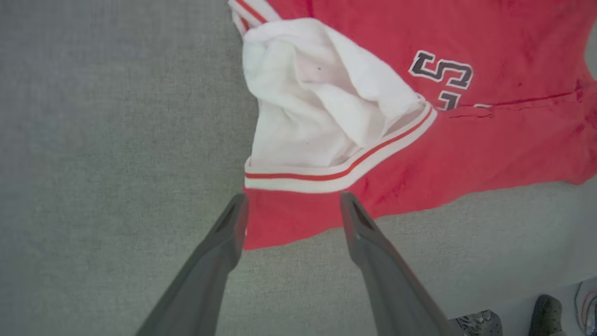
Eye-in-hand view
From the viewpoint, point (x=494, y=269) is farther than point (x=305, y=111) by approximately 4.2 inches.
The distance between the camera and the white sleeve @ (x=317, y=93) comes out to 5.4 inches.
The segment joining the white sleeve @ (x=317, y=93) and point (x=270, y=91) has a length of 1.1 inches.
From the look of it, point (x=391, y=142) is 6.2 inches from the camera.
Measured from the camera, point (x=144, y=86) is 6.0 inches away.
